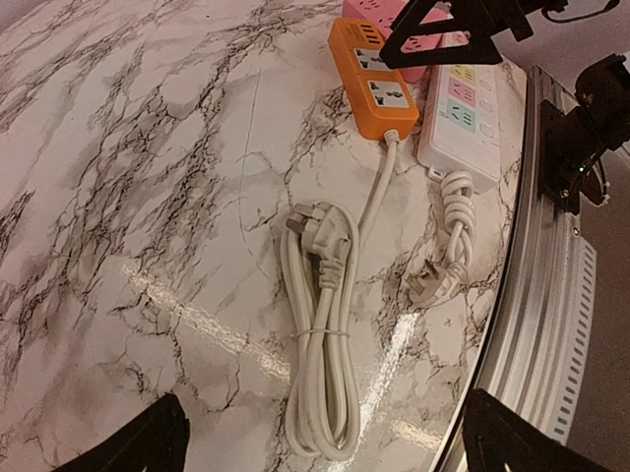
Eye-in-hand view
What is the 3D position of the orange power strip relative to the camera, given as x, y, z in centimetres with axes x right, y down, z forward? (4.8, -15.8, 28.3)
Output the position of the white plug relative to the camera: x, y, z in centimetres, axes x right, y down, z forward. (0.2, -0.5, 20.7)
